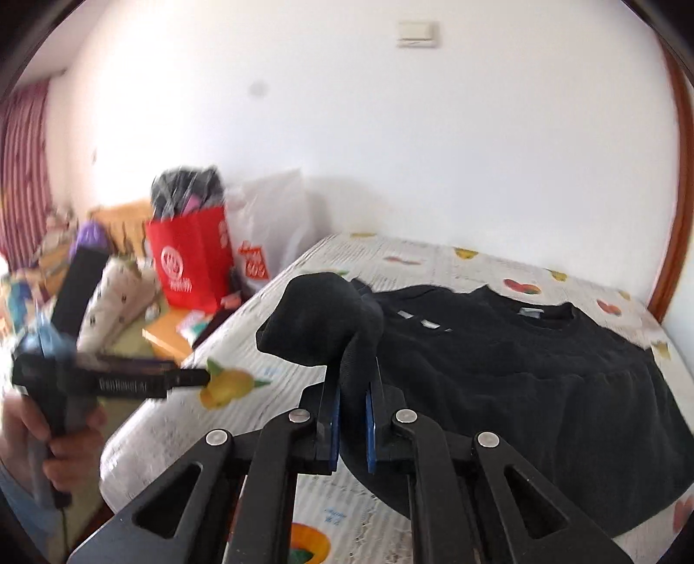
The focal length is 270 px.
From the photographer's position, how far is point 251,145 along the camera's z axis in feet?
1.96

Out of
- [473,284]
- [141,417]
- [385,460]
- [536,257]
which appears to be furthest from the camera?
[536,257]

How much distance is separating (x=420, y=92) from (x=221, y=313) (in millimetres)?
618

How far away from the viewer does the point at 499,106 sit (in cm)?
38.3

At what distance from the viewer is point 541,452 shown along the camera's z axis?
152 millimetres

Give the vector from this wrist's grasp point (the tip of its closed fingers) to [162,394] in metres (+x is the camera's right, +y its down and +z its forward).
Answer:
(-0.131, 0.031, 0.009)

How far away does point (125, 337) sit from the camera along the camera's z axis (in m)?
0.60

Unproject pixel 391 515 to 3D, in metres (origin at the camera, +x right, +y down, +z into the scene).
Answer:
(0.027, 0.154, 0.138)

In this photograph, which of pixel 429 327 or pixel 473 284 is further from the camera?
pixel 473 284

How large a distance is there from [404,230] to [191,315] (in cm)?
56.7

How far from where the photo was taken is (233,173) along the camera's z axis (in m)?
0.65

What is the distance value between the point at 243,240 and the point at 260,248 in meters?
0.04

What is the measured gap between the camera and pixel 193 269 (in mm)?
551

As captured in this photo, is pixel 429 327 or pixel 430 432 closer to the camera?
pixel 430 432

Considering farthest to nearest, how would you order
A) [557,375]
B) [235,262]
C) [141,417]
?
[235,262] > [557,375] > [141,417]

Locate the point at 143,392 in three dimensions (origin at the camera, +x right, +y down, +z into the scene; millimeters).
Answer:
(-128, 60, 118)

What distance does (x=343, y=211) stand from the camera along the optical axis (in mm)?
607

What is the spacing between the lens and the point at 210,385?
23.1cm

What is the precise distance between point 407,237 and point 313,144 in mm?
310

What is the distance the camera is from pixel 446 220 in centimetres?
53.8

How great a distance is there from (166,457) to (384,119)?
642mm

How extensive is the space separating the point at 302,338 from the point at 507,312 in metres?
0.33

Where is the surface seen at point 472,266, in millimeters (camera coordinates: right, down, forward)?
(233, -55, 488)

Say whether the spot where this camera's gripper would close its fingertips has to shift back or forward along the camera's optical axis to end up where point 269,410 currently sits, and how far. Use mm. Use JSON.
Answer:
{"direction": "forward", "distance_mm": 87}

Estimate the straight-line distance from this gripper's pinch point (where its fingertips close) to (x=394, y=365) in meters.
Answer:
0.13

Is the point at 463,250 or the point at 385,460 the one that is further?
the point at 463,250

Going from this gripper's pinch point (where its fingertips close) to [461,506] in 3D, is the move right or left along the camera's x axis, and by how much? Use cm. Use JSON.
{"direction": "right", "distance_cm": 2.3}
